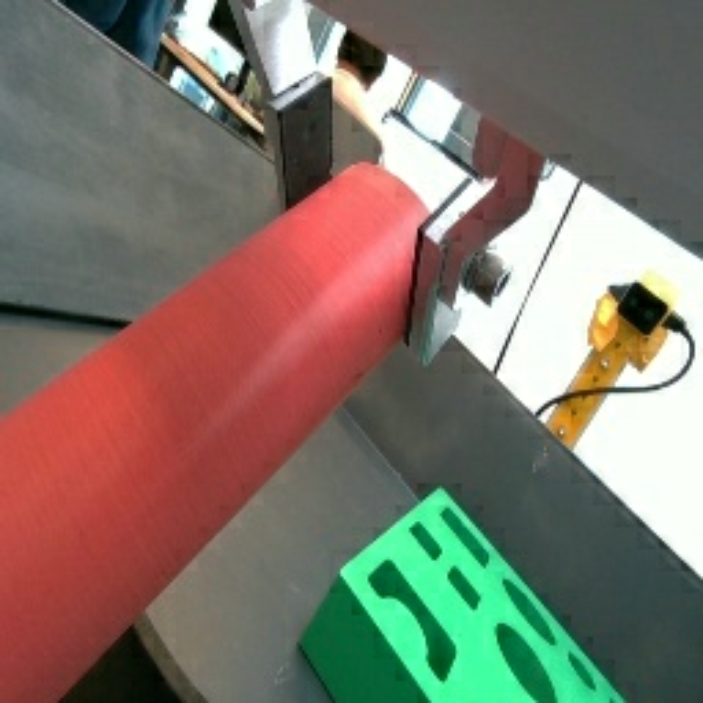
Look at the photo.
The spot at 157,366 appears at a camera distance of 3.7 in.
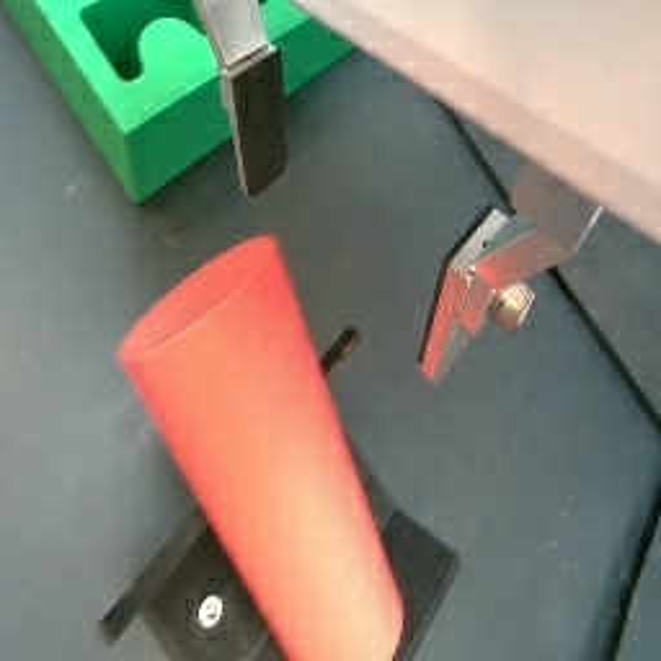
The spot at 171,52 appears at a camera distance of 8.2 in.
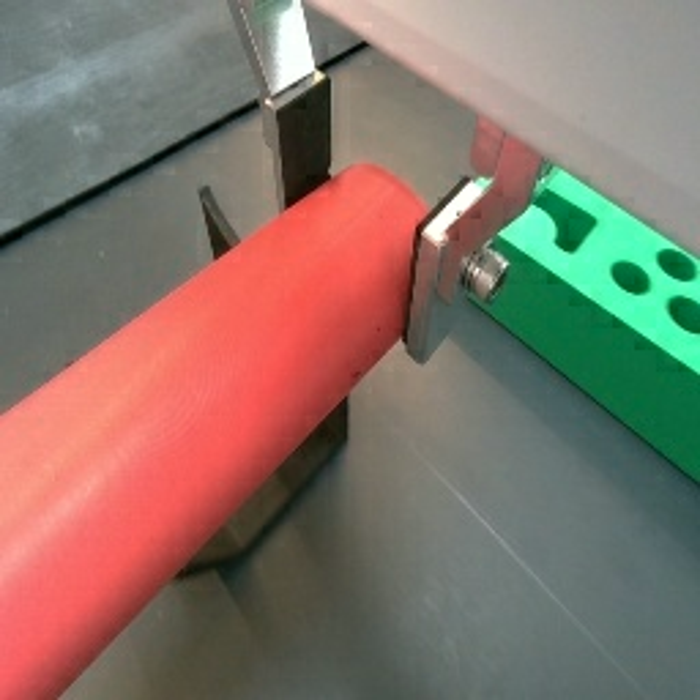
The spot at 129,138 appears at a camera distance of 15.1 in.
